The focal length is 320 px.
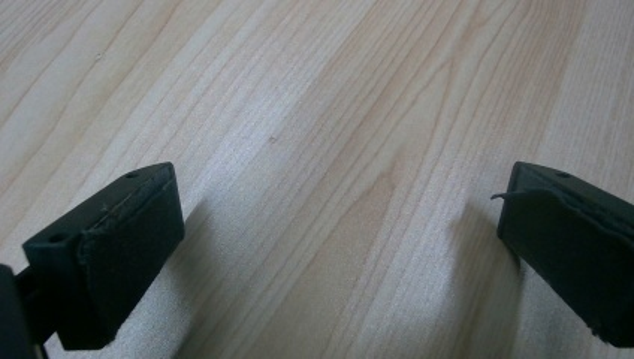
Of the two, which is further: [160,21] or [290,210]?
[160,21]

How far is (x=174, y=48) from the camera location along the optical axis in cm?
12.1

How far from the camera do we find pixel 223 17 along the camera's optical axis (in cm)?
12.7

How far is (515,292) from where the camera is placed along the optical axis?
0.088 m

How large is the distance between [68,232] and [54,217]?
56mm

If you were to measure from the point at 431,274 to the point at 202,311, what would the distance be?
0.208 feet

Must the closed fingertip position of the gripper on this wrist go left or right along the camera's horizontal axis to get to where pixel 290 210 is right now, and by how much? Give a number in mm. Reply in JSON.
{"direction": "left", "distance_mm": 18}

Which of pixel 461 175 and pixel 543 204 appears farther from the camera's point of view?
pixel 461 175

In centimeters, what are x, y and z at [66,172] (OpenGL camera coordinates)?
(-7.9, 0.2, -10.2)

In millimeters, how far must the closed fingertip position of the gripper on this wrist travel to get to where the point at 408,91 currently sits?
43

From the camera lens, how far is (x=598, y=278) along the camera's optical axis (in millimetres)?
60

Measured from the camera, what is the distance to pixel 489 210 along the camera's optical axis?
0.097 m

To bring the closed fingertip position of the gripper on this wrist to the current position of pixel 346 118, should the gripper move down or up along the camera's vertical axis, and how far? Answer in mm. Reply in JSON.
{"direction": "up", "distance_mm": 27}

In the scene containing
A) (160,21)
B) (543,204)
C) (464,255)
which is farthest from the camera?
(160,21)

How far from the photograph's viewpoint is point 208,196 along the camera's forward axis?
99 mm

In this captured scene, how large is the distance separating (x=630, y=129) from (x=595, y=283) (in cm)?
8.1

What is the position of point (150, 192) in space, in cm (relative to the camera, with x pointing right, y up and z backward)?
(-3.7, -0.3, -7.2)

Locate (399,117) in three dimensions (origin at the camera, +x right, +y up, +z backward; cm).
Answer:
(2.9, 2.1, -11.0)

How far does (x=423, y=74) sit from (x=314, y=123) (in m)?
0.045

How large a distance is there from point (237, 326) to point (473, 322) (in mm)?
63

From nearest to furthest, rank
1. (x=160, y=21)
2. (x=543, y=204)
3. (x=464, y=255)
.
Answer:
(x=543, y=204)
(x=464, y=255)
(x=160, y=21)

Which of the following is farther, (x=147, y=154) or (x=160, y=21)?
(x=160, y=21)

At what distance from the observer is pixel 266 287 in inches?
3.49

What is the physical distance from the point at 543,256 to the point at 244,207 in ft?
0.254

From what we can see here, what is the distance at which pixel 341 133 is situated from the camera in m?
0.107

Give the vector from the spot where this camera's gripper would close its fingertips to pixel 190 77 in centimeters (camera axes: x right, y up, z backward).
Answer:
(-5.6, 4.3, -0.3)

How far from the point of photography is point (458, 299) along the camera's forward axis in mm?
88
